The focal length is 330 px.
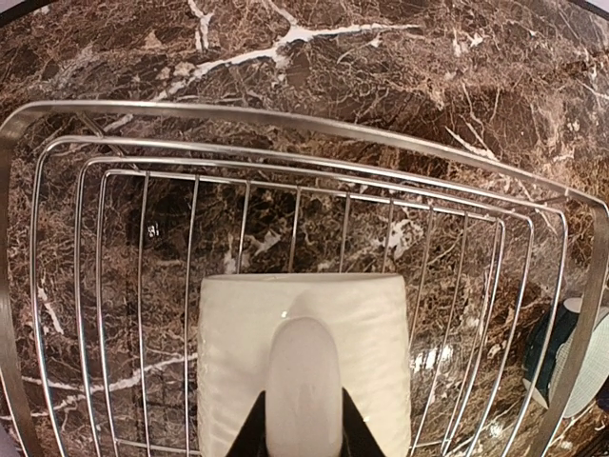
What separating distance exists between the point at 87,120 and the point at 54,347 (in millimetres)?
175

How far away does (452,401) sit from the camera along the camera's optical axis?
0.829 ft

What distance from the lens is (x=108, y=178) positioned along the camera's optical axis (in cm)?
19.4

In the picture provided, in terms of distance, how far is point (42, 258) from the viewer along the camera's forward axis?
0.190 meters

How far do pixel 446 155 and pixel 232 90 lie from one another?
16.4 cm

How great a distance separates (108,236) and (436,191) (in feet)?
0.779

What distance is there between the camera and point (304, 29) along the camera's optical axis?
0.204 m

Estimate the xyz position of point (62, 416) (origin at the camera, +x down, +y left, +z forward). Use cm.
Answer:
(16.2, 20.4, 20.0)

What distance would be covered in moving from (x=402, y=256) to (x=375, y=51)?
6.03 inches

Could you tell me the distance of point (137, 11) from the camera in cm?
18.4

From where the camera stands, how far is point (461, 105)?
22.7cm

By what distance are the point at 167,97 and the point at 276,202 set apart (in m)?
0.103

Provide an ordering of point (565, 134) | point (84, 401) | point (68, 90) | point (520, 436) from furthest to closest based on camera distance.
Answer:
point (520, 436) > point (565, 134) > point (84, 401) > point (68, 90)

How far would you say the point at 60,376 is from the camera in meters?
0.198

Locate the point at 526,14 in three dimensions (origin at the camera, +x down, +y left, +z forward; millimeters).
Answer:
(-228, -244, 233)

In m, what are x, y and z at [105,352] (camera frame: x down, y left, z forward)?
(0.091, 0.142, 0.203)

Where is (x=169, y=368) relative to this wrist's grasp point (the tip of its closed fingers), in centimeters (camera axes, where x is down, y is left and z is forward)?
(4.7, 9.5, 11.9)

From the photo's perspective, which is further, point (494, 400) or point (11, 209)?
point (494, 400)

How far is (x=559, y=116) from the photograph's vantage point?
0.247m

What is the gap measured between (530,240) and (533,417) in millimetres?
235

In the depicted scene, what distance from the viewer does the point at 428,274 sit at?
23.5cm

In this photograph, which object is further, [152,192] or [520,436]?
[520,436]

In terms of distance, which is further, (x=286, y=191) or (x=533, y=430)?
(x=533, y=430)

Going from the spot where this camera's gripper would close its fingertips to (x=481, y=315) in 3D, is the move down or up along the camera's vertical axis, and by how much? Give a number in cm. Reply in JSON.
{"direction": "down", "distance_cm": 2.1}

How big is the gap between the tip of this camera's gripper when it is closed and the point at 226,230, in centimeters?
13.7

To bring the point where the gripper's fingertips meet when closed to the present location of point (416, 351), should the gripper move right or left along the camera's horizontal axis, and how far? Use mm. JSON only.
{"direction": "right", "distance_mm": 94}

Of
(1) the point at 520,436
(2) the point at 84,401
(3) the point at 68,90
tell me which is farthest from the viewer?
(1) the point at 520,436
